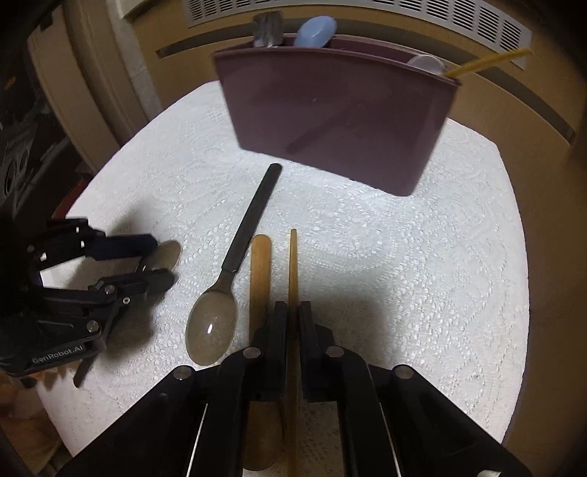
[request] What's the straight distance from point <239, 281> over to point <290, 184>?
[A] 203 millimetres [B] 89 millimetres [C] 134 millimetres
[reply] B
[request] I want to know how far point <290, 184> is from the camera.
[A] 101 millimetres [B] 312 millimetres [C] 58 millimetres [D] 178 millimetres
[reply] D
[request] Please compare point <330, 180> and point <288, 292> and say which is nearer to the camera.
[A] point <288, 292> [B] point <330, 180>
[reply] A
[request] Give me the depth of point <448, 192>.
[A] 33 millimetres [B] 164 millimetres [C] 96 millimetres [D] 56 millimetres
[reply] B
[request] Say which is nearer to the lens: point <183, 368> or point <353, 71>.
[A] point <183, 368> [B] point <353, 71>
[reply] A
[request] Along the viewing direction, how far away is point <239, 281>?
[A] 70 millimetres [B] 140 millimetres
[reply] B
[request] Find the distance between point <330, 180> and point <353, 71>.
[A] 92 millimetres [B] 44 millimetres
[reply] A
